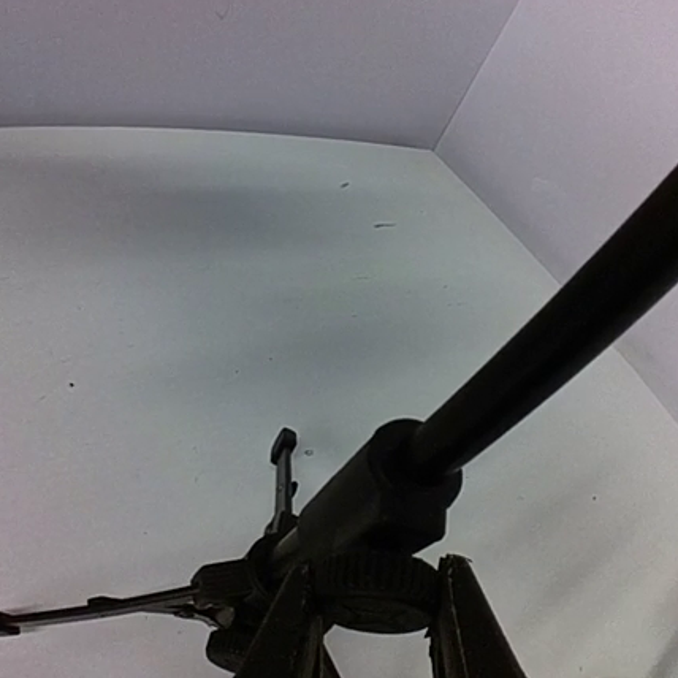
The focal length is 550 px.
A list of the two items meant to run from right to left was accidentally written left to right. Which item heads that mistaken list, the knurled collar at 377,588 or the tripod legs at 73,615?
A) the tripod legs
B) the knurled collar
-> A
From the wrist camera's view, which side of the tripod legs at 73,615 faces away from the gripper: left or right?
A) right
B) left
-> B
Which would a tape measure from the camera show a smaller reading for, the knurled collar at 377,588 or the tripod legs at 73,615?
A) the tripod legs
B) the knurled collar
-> B
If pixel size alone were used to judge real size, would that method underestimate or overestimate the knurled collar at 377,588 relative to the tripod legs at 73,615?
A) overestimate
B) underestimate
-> A
